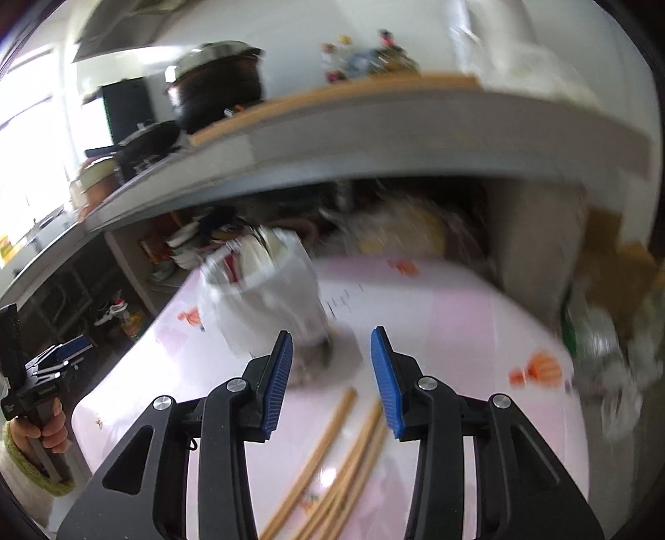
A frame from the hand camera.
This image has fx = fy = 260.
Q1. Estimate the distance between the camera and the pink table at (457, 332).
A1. 0.312 metres.

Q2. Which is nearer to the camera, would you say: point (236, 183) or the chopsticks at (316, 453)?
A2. The chopsticks at (316, 453).

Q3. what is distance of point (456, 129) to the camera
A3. 0.221 metres.

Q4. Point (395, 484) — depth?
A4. 0.179 metres.

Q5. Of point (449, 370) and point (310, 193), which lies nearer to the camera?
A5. Point (449, 370).

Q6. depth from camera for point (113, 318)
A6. 0.959 metres.

